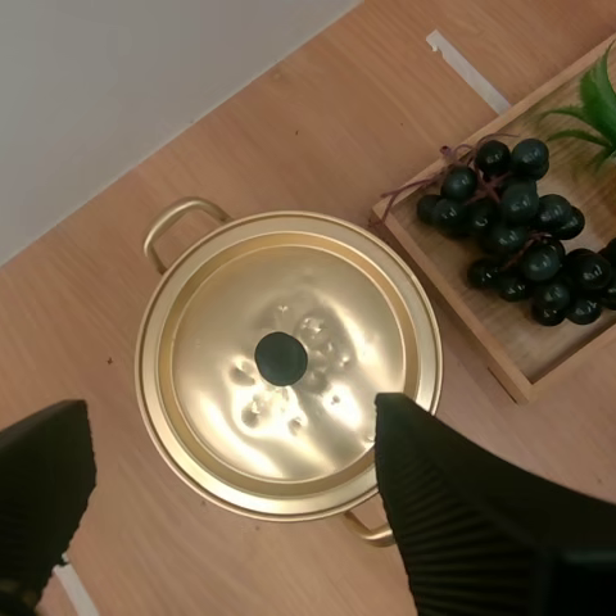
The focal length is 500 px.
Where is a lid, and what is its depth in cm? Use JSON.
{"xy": [289, 317], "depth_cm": 27.8}
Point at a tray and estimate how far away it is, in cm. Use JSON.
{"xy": [529, 356], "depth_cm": 32.6}
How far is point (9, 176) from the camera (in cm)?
32.2
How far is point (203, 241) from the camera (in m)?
0.288
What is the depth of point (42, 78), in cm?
27.8
